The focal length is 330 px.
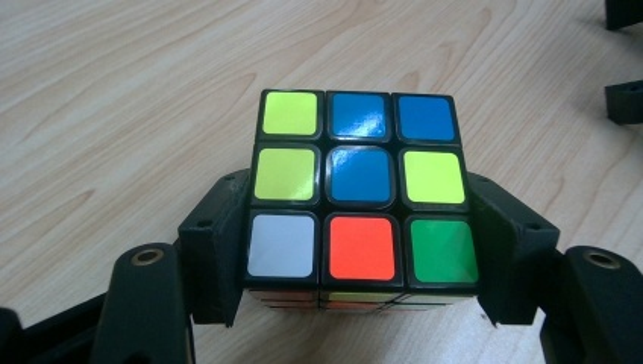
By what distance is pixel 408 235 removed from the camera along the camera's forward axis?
0.270 feet

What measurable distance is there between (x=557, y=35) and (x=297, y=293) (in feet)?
0.787

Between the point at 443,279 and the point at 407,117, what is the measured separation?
0.046 m

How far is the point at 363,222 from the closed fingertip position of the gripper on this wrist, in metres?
0.030

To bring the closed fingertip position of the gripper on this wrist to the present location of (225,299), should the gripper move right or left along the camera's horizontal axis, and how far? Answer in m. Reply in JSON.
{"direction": "left", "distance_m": 0.032}

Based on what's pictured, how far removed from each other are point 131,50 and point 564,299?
8.67 inches

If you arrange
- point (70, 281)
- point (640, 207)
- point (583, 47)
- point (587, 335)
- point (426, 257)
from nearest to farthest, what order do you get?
point (587, 335), point (426, 257), point (70, 281), point (640, 207), point (583, 47)

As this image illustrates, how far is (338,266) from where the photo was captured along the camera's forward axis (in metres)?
0.079

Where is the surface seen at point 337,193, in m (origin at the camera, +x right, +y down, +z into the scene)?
(0.004, 0.003, 0.087)

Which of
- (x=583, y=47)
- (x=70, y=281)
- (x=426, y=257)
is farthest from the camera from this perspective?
(x=583, y=47)

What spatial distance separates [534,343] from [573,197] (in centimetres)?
7.5

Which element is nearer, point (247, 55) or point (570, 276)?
point (570, 276)

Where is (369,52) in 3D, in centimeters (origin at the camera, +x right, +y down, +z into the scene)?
(2.8, -7.7, 19.5)

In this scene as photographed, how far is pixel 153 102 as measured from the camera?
170 mm

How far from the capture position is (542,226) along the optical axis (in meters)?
0.068

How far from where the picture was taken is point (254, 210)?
8.5 cm

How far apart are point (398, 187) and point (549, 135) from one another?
13.7 centimetres

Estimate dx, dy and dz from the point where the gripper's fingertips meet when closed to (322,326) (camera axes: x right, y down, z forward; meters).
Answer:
(-0.009, 0.049, 0.014)

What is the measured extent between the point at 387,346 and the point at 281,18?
188mm

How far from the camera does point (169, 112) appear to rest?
0.168 metres

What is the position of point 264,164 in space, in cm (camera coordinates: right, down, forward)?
(-1.5, -0.5, 9.0)

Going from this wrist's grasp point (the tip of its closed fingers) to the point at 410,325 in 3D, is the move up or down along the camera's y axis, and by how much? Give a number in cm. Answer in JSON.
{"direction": "down", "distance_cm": 4.9}

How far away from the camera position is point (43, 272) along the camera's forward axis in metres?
0.131

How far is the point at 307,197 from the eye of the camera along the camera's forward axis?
8.6cm

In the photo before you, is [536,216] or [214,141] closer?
[536,216]

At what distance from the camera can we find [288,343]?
12.5cm

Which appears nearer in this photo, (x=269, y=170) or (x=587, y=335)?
(x=587, y=335)
